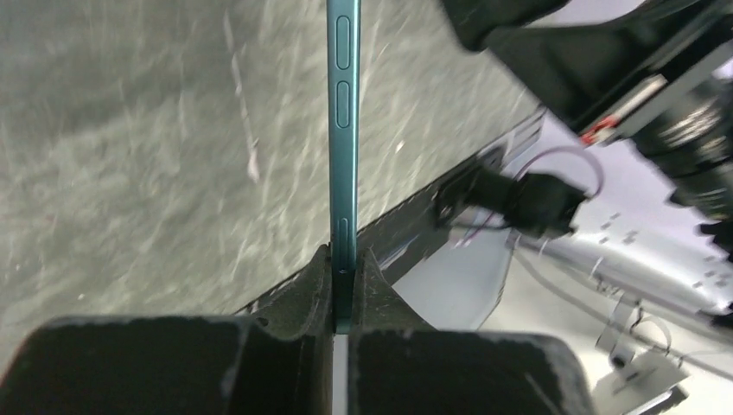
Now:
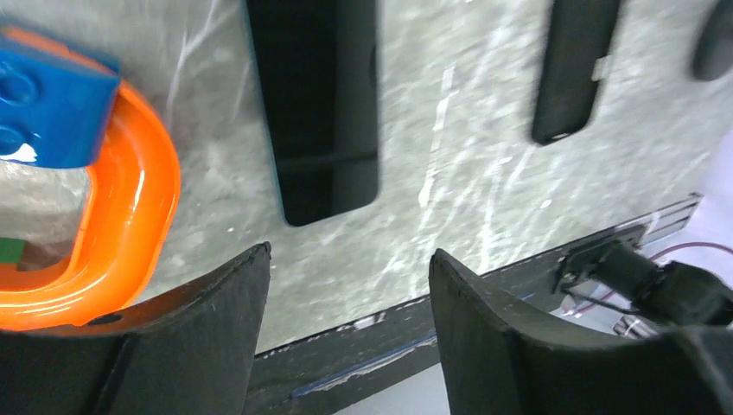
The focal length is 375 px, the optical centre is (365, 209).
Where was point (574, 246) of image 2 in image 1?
[444, 181]
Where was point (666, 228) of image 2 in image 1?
[524, 143]
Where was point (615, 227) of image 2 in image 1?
[478, 154]
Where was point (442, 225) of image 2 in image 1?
[289, 194]
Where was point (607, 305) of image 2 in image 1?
[486, 227]
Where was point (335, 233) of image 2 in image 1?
[153, 237]
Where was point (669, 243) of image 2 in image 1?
[530, 156]
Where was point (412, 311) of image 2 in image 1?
[294, 288]
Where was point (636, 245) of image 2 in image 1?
[501, 165]
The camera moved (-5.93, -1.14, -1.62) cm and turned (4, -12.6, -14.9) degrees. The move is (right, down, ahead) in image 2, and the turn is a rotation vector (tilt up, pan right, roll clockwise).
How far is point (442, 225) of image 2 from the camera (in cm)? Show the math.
In image 1: (289, 194)
Lens distortion: small
With the camera's turn undone = (289, 194) rotated by (-4, 12.6, 14.9) degrees = (375, 212)
Disparity in x = 375 − 442 = -67 px
Pixels from centre = 375 − 365 = 10 px
Depth = (focal length × move right − pixels from centre × move ahead) / disparity = (375 × (-5.93) − 10 × (-1.62)) / (-67) = (-2223.75 − (-16.2)) / (-67) = -2207.55 / (-67) = 32.9 cm
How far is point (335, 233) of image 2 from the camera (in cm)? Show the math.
In image 1: (153, 237)
Lens distortion: small
With the camera's turn undone = (153, 237) rotated by (-4, 12.6, 14.9) degrees = (247, 219)
Disparity in x = 247 − 335 = -88 px
Pixels from centre = 247 − 365 = -118 px
Depth = (focal length × move right − pixels from centre × move ahead) / disparity = (375 × (-5.93) − (-118) × (-1.62)) / (-88) = (-2223.75 − 191.16) / (-88) = -2414.91 / (-88) = 27.4 cm
